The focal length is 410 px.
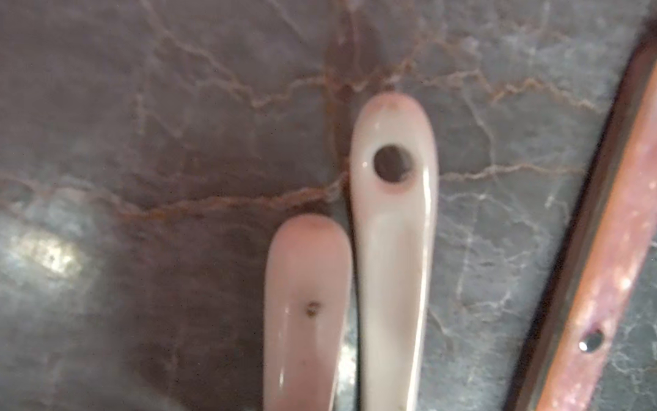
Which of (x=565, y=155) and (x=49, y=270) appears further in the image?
(x=565, y=155)

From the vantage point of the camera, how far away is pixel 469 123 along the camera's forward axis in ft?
0.27

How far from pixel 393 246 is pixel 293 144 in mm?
26

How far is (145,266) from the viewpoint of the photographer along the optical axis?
0.07 metres

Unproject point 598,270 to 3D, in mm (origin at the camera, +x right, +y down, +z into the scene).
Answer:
(55, 13, 89)

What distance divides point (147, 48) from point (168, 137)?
1.3 cm

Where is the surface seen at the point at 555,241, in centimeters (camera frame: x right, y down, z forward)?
(5.0, 0.8, 9.6)

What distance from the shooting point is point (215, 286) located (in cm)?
7.8

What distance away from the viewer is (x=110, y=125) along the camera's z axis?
0.06 metres

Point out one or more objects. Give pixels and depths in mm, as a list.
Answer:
- white ceramic spoon (393,270): 81 mm
- brown riveted handle (601,303): 92 mm

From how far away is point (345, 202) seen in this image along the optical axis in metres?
0.08

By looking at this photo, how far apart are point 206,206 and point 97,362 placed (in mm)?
37

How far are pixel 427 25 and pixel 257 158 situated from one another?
1.42 inches

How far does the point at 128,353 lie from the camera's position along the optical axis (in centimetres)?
7.7

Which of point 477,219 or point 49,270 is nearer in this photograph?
point 49,270

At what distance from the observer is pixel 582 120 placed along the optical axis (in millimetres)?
88

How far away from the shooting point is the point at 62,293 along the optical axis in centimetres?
7.0
